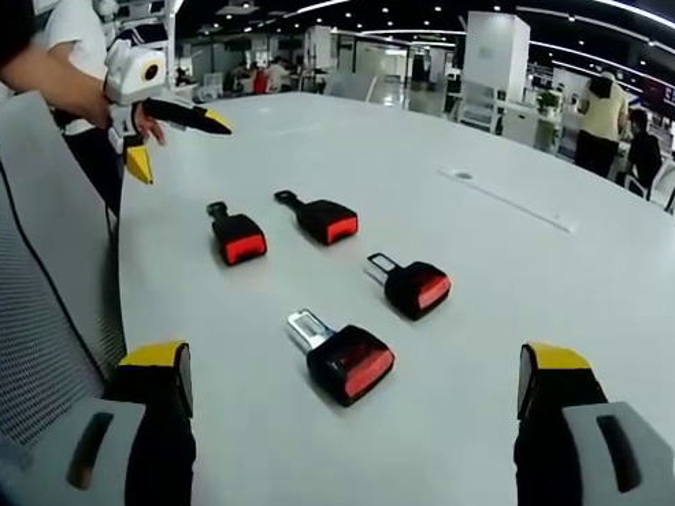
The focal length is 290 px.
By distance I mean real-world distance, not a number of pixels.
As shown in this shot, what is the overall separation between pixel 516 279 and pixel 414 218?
184mm

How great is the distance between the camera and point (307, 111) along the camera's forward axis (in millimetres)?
1147

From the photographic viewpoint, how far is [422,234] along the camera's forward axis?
0.40 meters

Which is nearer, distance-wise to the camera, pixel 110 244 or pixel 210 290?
pixel 210 290

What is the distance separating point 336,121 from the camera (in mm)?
993

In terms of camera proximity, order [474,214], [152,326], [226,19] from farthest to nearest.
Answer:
[226,19]
[474,214]
[152,326]

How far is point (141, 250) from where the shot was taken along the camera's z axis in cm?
33.5

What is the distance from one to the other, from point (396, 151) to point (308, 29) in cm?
695.4

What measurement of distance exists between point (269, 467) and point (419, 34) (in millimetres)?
7648

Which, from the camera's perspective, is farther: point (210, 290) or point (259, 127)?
point (259, 127)

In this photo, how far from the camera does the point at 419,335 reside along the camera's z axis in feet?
0.84

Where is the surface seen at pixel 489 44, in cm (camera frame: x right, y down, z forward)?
(239.0, -321.9, 322.5)

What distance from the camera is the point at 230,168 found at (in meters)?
0.59

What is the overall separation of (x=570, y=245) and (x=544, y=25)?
6.40 metres

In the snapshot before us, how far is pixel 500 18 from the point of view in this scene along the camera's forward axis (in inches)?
112.12

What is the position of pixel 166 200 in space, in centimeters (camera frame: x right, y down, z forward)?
(-31.2, -9.0, 45.9)

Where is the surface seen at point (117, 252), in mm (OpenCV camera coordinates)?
(-336, 7, 353)

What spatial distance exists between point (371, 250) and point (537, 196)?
49.4cm

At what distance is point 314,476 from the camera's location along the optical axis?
151mm

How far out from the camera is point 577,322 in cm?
25.6

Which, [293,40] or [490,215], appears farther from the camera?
[293,40]

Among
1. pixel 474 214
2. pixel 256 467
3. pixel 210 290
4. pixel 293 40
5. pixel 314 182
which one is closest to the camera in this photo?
pixel 256 467

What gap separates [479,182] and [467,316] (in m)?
0.43
